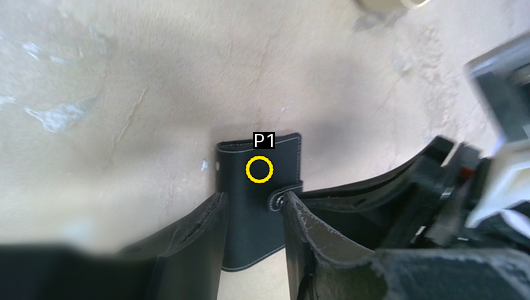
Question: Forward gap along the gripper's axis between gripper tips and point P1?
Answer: 0.044 m.

